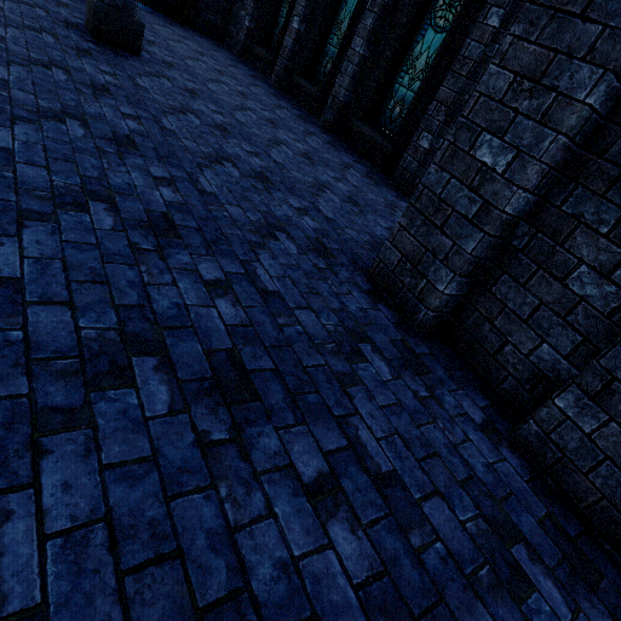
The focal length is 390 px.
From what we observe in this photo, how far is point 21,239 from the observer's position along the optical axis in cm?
222

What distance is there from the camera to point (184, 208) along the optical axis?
330cm

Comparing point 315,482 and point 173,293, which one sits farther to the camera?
point 173,293

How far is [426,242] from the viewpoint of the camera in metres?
3.23

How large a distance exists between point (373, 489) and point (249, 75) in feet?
38.7

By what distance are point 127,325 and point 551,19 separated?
3.19m

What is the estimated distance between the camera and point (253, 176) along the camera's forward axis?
4.67 m

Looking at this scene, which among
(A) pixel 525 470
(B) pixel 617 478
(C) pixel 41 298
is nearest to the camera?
(C) pixel 41 298

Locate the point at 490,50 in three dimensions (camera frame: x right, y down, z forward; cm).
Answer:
(289, -413, 624)

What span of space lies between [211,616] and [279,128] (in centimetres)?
745

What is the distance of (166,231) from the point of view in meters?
2.90

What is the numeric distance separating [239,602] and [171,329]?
4.38 feet

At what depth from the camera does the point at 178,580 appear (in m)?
1.25

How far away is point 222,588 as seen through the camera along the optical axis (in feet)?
4.19

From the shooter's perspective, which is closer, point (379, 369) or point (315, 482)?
point (315, 482)

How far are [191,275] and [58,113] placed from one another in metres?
2.43

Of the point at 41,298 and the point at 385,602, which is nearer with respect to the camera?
the point at 385,602

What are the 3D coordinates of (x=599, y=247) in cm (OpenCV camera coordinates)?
(191, -41, 248)

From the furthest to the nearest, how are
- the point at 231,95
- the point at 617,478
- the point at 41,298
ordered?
1. the point at 231,95
2. the point at 617,478
3. the point at 41,298

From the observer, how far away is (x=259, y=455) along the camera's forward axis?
5.70 ft

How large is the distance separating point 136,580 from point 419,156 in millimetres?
7515

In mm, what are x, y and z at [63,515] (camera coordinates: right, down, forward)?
(-803, 671, 1276)

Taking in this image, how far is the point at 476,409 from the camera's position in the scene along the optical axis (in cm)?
276
